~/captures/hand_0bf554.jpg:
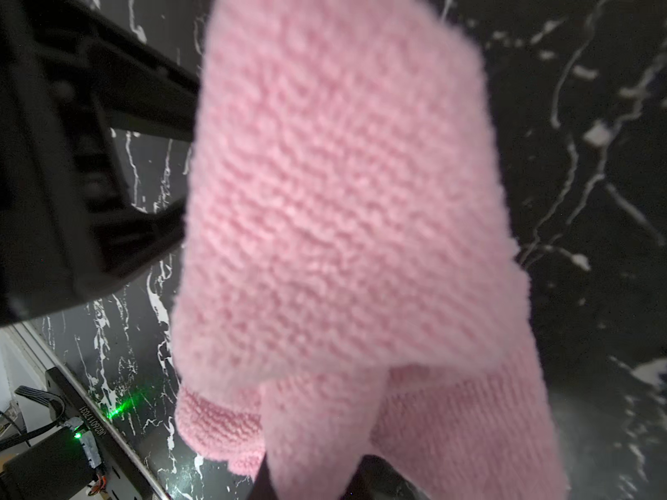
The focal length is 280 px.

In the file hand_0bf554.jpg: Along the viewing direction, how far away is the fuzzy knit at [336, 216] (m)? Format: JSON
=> {"value_m": 0.049}
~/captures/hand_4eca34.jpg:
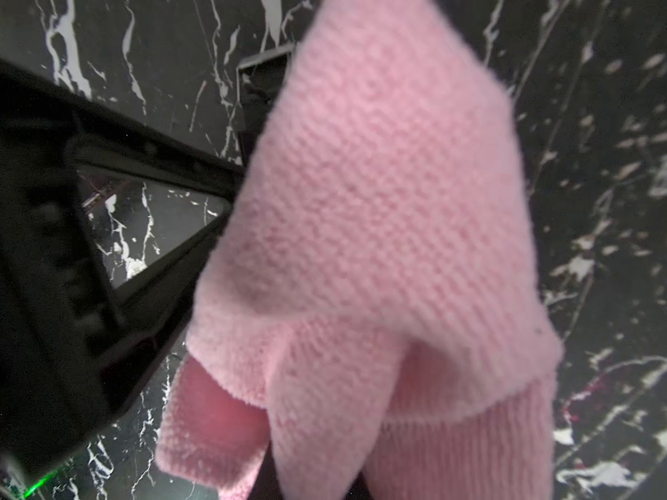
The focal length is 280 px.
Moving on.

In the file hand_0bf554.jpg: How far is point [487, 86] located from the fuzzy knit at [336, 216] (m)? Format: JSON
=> {"value_m": 0.069}
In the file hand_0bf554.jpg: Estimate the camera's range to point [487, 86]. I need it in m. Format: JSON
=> {"value_m": 0.085}
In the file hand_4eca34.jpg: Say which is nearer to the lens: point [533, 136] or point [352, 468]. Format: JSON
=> {"value": "point [352, 468]"}
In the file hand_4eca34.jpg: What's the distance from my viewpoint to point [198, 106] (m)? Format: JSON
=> {"value_m": 0.112}
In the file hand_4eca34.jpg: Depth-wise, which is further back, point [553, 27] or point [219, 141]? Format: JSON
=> {"value": "point [219, 141]"}
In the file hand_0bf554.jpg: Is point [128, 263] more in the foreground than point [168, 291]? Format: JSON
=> {"value": true}
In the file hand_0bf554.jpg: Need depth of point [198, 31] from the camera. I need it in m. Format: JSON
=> {"value_m": 0.125}
